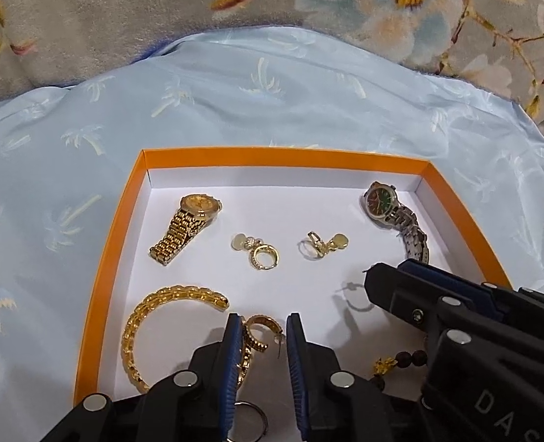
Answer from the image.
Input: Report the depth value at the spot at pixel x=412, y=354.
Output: Approximately 4.7 inches.
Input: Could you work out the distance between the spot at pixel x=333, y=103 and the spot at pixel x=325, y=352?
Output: About 8.9 inches.
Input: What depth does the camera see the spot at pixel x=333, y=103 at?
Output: The spot at pixel x=333, y=103 sits about 10.0 inches away.
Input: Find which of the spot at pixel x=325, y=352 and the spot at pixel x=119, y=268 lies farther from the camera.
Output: The farther one is the spot at pixel x=119, y=268.
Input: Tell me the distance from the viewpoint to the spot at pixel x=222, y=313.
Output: Roughly 5.4 inches.
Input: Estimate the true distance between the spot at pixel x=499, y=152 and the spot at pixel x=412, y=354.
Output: I'd say 11.1 inches.
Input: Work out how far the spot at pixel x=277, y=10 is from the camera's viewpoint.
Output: It's roughly 11.1 inches from the lens.
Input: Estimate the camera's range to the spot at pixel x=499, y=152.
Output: Depth: 10.5 inches.
